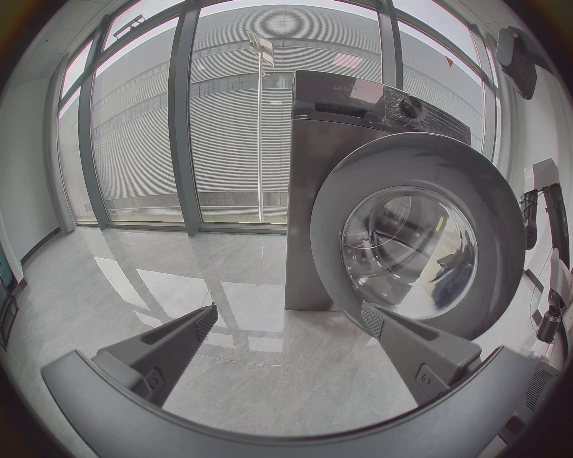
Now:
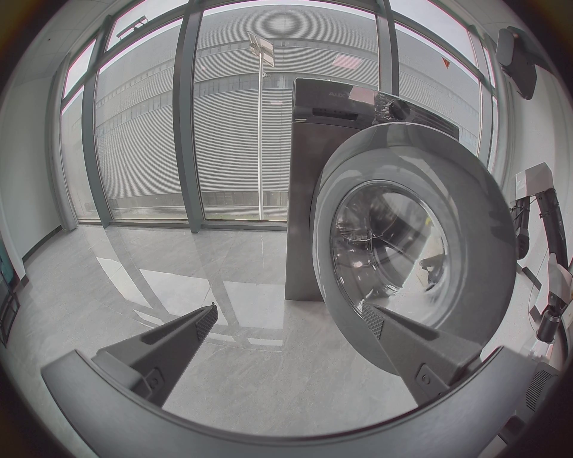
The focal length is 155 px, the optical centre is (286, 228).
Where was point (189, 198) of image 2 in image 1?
[185, 200]
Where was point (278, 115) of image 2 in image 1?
[278, 115]
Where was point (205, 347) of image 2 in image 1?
[201, 359]
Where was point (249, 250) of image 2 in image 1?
[248, 255]
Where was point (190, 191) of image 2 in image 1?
[187, 192]
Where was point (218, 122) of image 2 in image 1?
[216, 122]
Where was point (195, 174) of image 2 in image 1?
[192, 175]
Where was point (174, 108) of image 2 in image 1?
[170, 108]
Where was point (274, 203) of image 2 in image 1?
[274, 203]
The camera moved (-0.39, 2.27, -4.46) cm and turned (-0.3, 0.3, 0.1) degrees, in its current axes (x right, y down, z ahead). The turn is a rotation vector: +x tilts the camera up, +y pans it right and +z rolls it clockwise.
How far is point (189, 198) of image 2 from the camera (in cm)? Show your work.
Same point in image 1: (185, 200)
Lens distortion: too large to triangulate
Depth ≈ 108.9 cm
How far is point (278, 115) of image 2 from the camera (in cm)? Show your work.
Same point in image 1: (278, 115)
Lens distortion: too large to triangulate
Depth ≈ 93.4 cm
